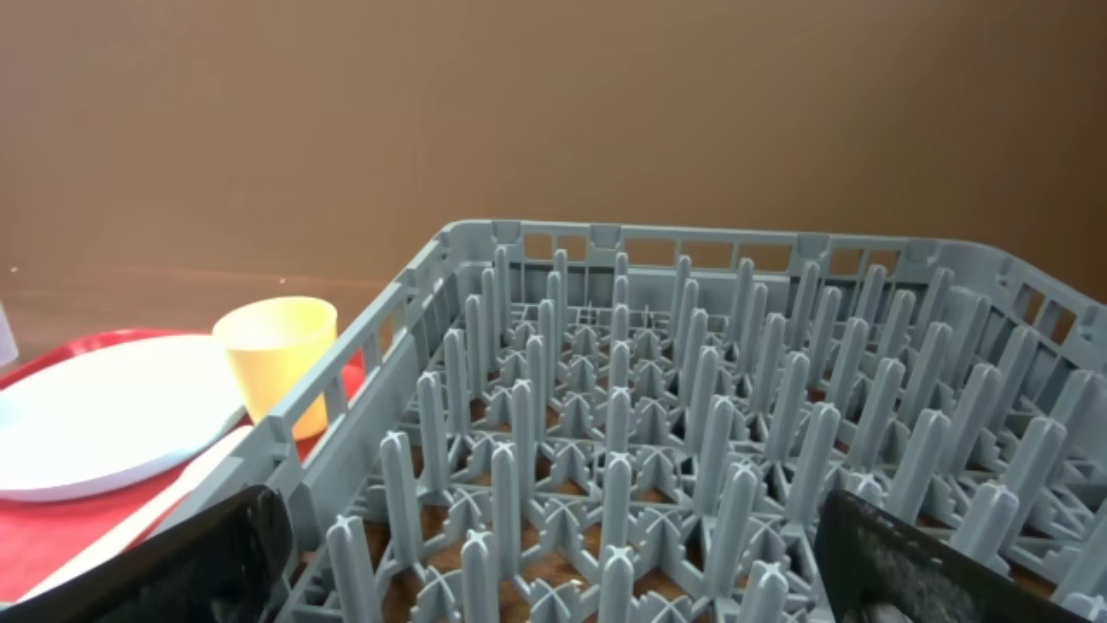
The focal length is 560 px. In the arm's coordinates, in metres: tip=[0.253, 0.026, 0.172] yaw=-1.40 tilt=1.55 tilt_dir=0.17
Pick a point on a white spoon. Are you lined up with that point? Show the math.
White spoon: pixel (132, 526)
Where the gripper would land if lowered vertically: below the image
Offset right in the image ≈ -0.232 m
Offset up in the image ≈ 0.155 m
Image right, in the arm's axes = (cos(yaw), sin(yaw)) = (cos(-1.40), sin(-1.40)) = (0.170, -0.985)
Image up, in the arm's axes = (-sin(yaw), cos(yaw)) = (0.985, 0.170)
Move = offset right · image right + offset up · image up = -0.232 · (0.170, -0.985) + 0.155 · (0.985, 0.170) = (0.113, 0.255) m
Target = tip + move = (0.253, 0.026) + (0.113, 0.255) = (0.366, 0.281) m
Distance to move = √(0.113² + 0.255²) = 0.279 m
Lined up (within 0.02 m)? 0.279 ≥ 0.02, so no
